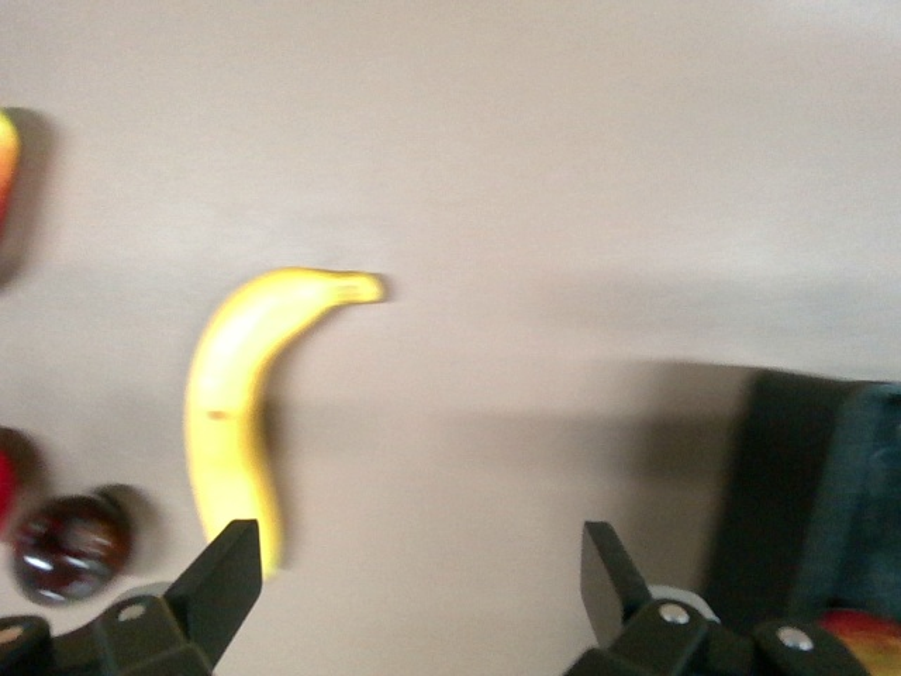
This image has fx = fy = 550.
Query: which way to nudge the arm for the banana at <279, 303>, left or right
A. left
B. right
Result: A. left
Query: Is the fruit at <73, 542> left or right of the gripper, and by how much?
A. 19.7cm right
B. 19.7cm left
Result: B. 19.7cm left
Query: Question for the scene: gripper goes 30cm ahead in its facing direction — is the banana at <279, 303> still beyond it?
A. No
B. Yes
Result: A. No
Query: Advance the TCP 7.3cm along its approach direction: would it remain short of the fruit at <73, 542>?
A. Yes
B. No
Result: A. Yes
Query: wrist camera: gripper needs up or down to point at the banana at <279, 303>?
A. up
B. down
Result: A. up
